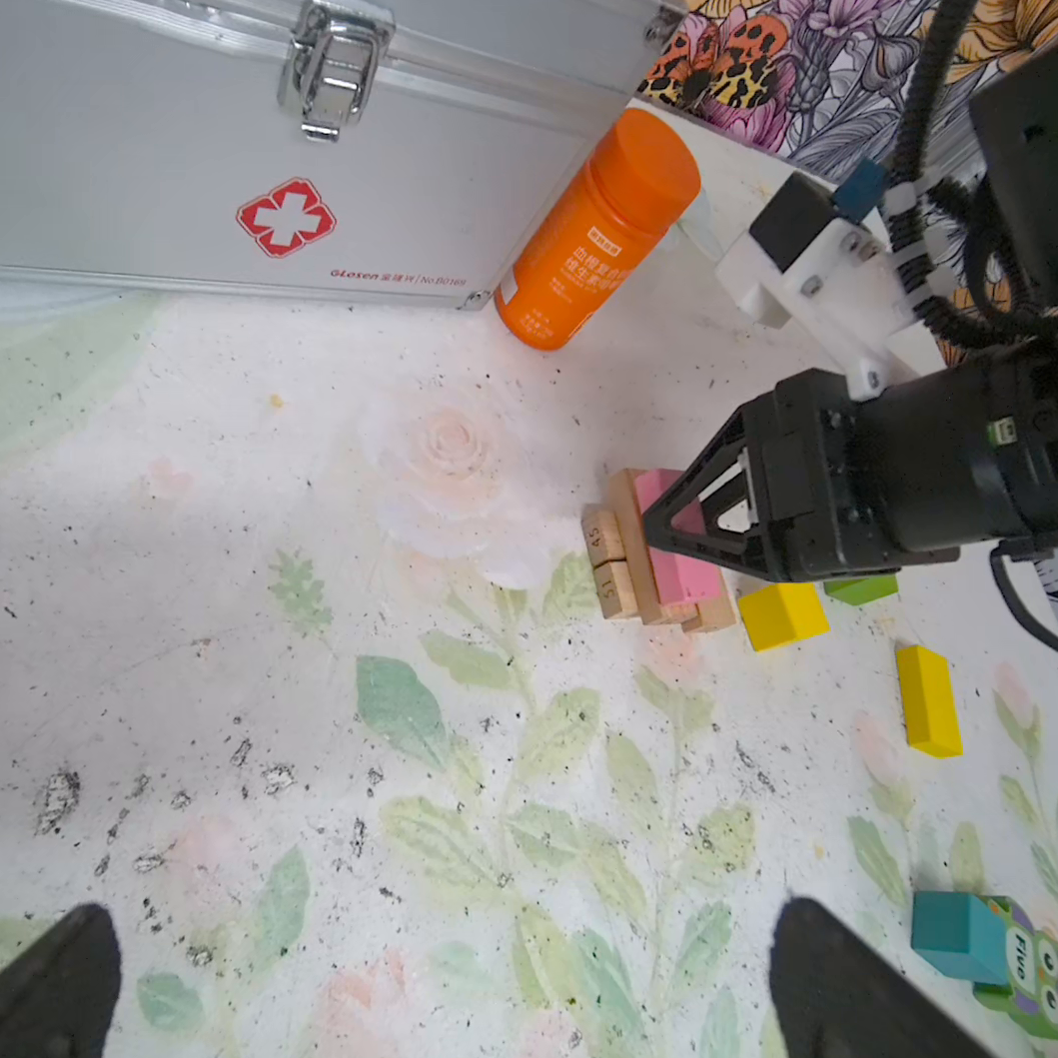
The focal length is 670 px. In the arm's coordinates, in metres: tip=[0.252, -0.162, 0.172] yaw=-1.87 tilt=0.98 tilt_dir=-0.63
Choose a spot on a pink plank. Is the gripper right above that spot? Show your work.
Pink plank: pixel (683, 576)
Spot straight below the gripper: (232, 925)
Gap right in the image ≈ 0.179 m
Gap up in the image ≈ 0.133 m
Image right, in the arm's axes = (cos(yaw), sin(yaw)) = (cos(-1.87), sin(-1.87)) = (-0.295, -0.956)
Image up, in the arm's axes = (-sin(yaw), cos(yaw)) = (0.956, -0.295)
Move = gap right × image right + gap up × image up = 0.179 × (-0.295, -0.956) + 0.133 × (0.956, -0.295) = (0.074, -0.210) m
New position = tip + move = (0.252, -0.162) + (0.074, -0.210) = (0.326, -0.372) m
Length of the move = √(0.074² + (-0.210)²) = 0.223 m
Lined up (within 0.02 m)? 0.223 ≥ 0.02, so no
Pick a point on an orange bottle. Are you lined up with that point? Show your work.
Orange bottle: pixel (629, 194)
Spot straight below the gripper: (232, 925)
Gap right in the image ≈ 0.122 m
Gap up in the image ≈ 0.276 m
Image right, in the arm's axes = (cos(yaw), sin(yaw)) = (cos(-1.87), sin(-1.87)) = (-0.295, -0.956)
Image up, in the arm's axes = (-sin(yaw), cos(yaw)) = (0.956, -0.295)
Move = gap right × image right + gap up × image up = 0.122 × (-0.295, -0.956) + 0.276 × (0.956, -0.295) = (0.228, -0.198) m
New position = tip + move = (0.252, -0.162) + (0.228, -0.198) = (0.480, -0.360) m
Length of the move = √(0.228² + (-0.198)²) = 0.302 m
Lined up (within 0.02 m)? 0.302 ≥ 0.02, so no
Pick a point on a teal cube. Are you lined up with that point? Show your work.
Teal cube: pixel (956, 922)
Spot straight below the gripper: (232, 925)
Gap right in the image ≈ 0.365 m
Gap up in the image ≈ -0.007 m
Image right, in the arm's axes = (cos(yaw), sin(yaw)) = (cos(-1.87), sin(-1.87)) = (-0.295, -0.956)
Image up, in the arm's axes = (-sin(yaw), cos(yaw)) = (0.956, -0.295)
Move = gap right × image right + gap up × image up = 0.365 × (-0.295, -0.956) + (-0.007) × (0.956, -0.295) = (-0.114, -0.347) m
New position = tip + move = (0.252, -0.162) + (-0.114, -0.347) = (0.138, -0.509) m
Length of the move = √((-0.114)² + (-0.347)²) = 0.365 m
Lined up (within 0.02 m)? 0.365 ≥ 0.02, so no
